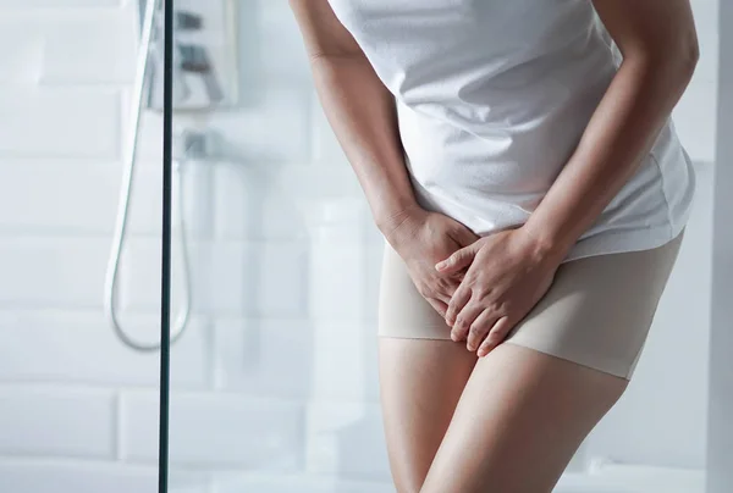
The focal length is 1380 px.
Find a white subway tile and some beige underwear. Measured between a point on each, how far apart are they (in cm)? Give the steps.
White subway tile: at (221, 276), depth ≈ 201.5 cm
Beige underwear: at (563, 316), depth ≈ 154.4 cm
Offset across the image ≈ 43.2 cm
Depth offset = 201.5 - 154.4 = 47.1 cm
Straight-line distance = √(offset across the image² + depth offset²) = √(43.2² + 47.1²) = 63.9 cm
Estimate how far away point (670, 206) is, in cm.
158.9
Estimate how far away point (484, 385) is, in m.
1.55
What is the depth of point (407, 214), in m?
1.66
